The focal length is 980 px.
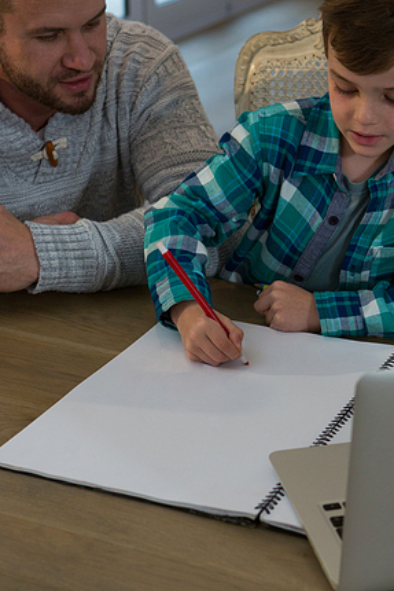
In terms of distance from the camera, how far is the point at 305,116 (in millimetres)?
1169

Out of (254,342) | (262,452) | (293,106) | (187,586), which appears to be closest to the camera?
(187,586)

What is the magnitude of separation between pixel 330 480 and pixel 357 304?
31 centimetres

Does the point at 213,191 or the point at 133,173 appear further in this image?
the point at 133,173

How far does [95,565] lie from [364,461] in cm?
21

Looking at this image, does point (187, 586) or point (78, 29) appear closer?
point (187, 586)

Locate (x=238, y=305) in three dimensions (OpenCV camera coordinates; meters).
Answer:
(0.05, 0.01, 1.08)

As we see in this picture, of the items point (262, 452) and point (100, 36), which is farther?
point (100, 36)

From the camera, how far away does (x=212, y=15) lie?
517 centimetres

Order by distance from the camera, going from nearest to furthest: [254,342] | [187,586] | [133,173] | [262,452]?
[187,586]
[262,452]
[254,342]
[133,173]

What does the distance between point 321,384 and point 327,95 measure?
1.42 ft

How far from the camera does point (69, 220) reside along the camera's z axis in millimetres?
1217

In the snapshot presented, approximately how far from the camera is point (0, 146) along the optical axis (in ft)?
4.19

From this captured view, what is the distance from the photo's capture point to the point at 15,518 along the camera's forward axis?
0.72 m

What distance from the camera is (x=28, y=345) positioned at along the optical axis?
995 mm

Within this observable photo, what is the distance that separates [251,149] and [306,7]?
4544 mm

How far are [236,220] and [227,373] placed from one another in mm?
297

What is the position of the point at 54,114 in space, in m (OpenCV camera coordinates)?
(-0.19, -0.24, 1.32)

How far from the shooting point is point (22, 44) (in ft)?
4.01

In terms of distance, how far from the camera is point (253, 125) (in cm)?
116

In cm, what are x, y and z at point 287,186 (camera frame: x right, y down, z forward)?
(11, -13, 117)

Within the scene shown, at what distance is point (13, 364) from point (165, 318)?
0.53ft

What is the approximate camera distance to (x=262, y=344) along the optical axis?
3.19 feet
